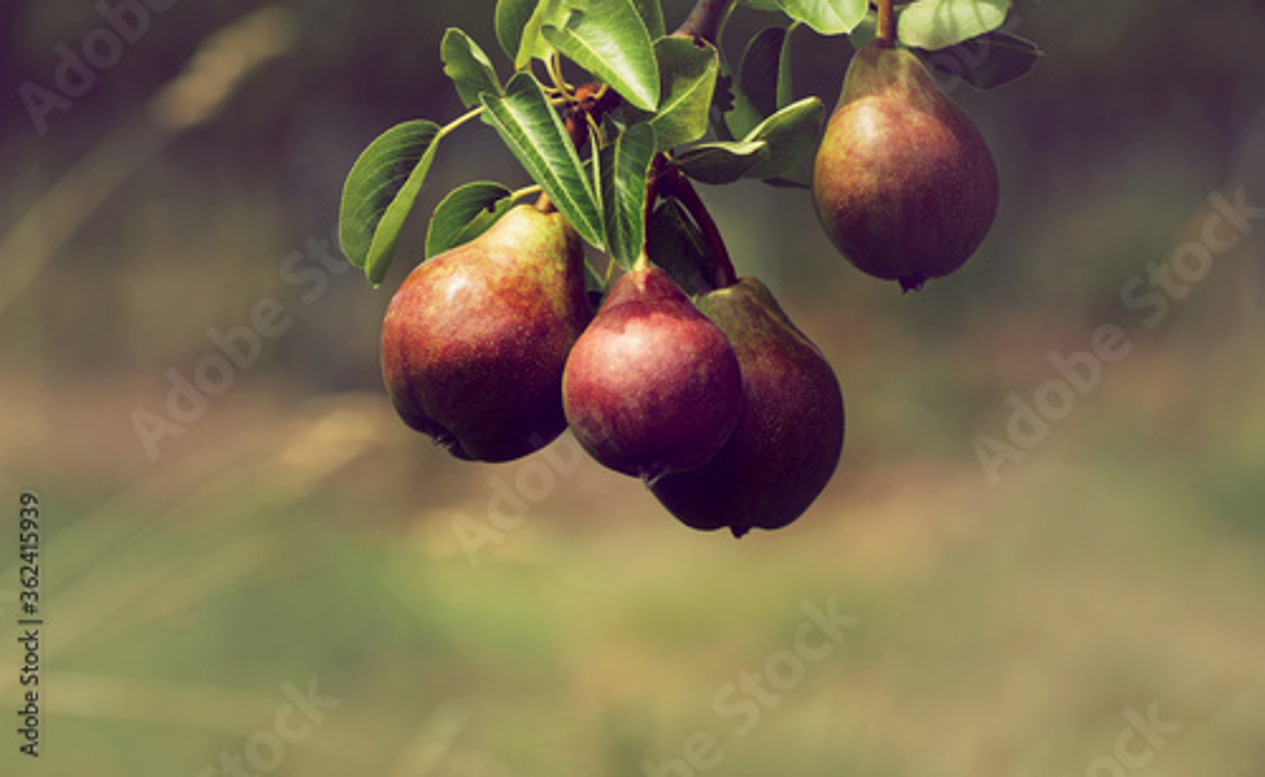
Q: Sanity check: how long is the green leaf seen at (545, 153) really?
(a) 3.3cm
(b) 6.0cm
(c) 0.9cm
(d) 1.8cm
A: (b) 6.0cm
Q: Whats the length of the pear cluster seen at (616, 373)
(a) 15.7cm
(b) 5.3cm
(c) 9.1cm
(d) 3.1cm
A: (a) 15.7cm
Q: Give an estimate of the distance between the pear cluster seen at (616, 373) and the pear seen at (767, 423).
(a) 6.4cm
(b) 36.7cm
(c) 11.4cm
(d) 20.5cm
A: (a) 6.4cm
